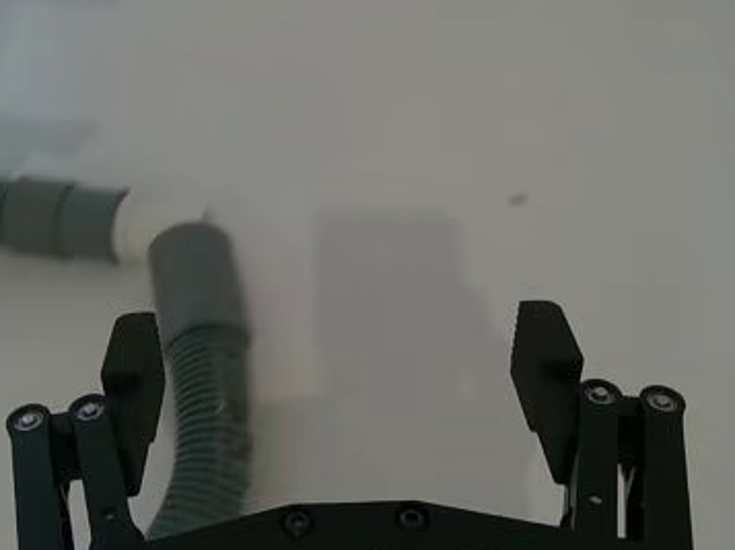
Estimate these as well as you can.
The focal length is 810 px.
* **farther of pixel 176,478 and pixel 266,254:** pixel 266,254
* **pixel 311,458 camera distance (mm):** 225
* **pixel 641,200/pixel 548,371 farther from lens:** pixel 641,200
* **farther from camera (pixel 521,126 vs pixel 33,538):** pixel 521,126
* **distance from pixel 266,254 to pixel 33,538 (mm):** 149
